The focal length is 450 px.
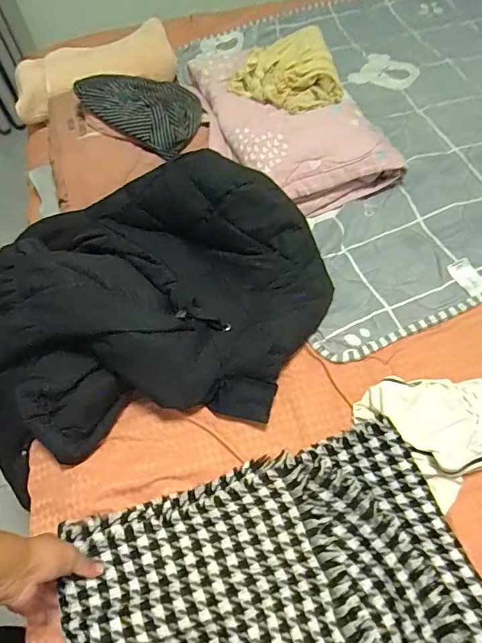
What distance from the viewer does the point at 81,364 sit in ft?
2.13

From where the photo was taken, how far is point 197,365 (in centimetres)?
64.2

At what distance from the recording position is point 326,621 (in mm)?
529

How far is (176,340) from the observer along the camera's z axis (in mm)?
625

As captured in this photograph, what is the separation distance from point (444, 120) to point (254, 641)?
1.07m

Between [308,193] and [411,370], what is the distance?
369 mm

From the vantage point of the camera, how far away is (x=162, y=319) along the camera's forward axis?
621 mm

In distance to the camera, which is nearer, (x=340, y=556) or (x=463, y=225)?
(x=340, y=556)

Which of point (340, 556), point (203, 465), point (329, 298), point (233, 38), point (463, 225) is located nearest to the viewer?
point (340, 556)

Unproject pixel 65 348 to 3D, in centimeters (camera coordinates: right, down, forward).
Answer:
(-25.6, 4.0, 65.0)

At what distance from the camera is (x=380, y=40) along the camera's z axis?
46.55 inches

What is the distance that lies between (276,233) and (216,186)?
0.12 m

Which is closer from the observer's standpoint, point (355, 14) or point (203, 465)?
point (203, 465)

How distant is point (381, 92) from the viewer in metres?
1.07

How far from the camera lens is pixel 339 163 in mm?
827

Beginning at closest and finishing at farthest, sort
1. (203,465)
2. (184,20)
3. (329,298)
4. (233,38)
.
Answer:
(203,465) < (329,298) < (233,38) < (184,20)

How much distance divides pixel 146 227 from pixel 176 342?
0.20m

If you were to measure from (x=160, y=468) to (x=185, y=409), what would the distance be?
0.09 metres

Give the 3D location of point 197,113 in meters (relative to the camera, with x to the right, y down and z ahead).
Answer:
(-0.083, -0.391, 0.839)

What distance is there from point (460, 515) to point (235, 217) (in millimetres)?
523

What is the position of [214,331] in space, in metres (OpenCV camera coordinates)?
(-0.039, 0.015, 0.657)

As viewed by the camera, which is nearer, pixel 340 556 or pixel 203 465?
pixel 340 556

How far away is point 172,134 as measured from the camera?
802mm
